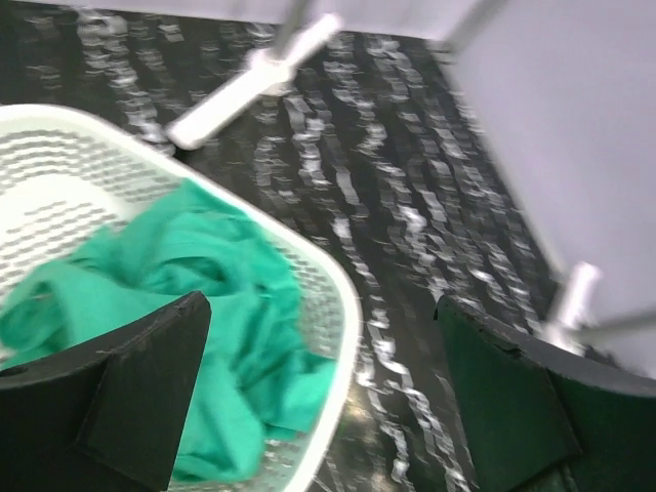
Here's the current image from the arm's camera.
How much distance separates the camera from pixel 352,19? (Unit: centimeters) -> Pixel 352,19 sits about 67.8 centimeters away.
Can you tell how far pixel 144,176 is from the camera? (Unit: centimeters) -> Somewhere near 36.3 centimeters.
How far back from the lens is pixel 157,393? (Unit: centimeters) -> Roughly 10.3 centimeters from the viewpoint.
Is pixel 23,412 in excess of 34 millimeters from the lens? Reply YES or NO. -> YES.
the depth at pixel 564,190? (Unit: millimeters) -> I'd estimate 736 millimeters.
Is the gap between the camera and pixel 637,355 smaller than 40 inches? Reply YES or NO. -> YES.
